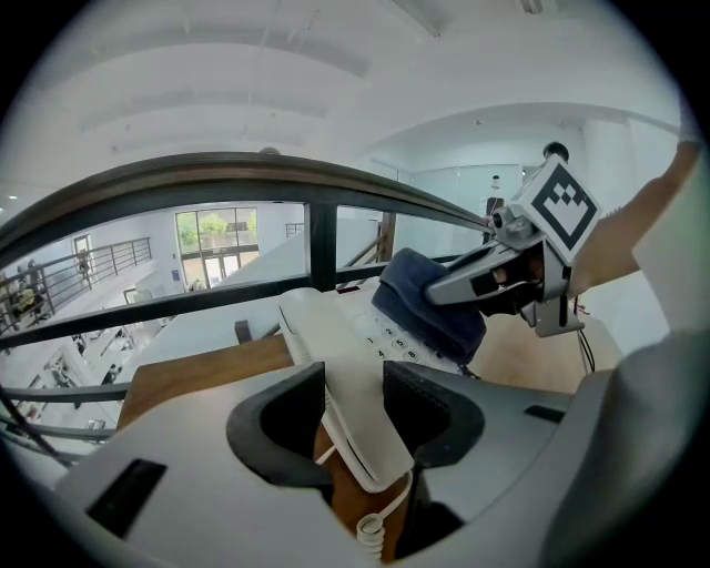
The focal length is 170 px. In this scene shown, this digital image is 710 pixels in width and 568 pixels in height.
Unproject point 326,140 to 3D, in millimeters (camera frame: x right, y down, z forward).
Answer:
(-873, -4098, 3892)

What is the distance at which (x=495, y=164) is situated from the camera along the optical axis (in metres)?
2.76

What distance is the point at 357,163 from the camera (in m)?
3.51

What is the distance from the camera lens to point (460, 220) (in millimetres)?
670

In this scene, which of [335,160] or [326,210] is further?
[335,160]

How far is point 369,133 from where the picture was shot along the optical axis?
9.391 feet

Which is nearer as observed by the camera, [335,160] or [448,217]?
[448,217]

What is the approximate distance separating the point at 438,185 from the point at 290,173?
5.26m

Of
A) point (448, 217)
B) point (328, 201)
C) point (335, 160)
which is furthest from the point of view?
point (335, 160)

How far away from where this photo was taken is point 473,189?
11.202 ft

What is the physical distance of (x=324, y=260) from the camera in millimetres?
370

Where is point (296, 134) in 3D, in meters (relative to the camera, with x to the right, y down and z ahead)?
(-1.969, -4.855, 4.222)

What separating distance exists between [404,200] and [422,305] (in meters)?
0.33

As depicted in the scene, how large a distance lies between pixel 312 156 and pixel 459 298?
20.895ft

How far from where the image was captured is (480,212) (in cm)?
343.9

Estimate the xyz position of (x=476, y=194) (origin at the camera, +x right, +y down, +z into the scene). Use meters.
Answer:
(2.973, -2.229, 3.389)

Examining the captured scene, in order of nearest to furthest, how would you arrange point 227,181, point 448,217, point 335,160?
point 227,181
point 448,217
point 335,160

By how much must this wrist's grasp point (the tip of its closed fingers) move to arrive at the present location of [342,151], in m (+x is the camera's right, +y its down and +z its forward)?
(-0.391, -3.418, 3.498)

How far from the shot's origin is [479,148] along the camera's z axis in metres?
2.69

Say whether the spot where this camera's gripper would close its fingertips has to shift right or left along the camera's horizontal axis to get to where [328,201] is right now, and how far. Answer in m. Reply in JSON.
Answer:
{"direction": "left", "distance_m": 0.061}

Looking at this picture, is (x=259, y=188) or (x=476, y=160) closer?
(x=259, y=188)

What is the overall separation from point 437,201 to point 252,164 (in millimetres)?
501

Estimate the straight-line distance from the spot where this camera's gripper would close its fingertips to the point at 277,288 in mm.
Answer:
285

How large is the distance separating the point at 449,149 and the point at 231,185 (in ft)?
16.95

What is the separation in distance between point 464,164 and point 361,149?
2.62m

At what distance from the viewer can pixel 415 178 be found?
4.59m
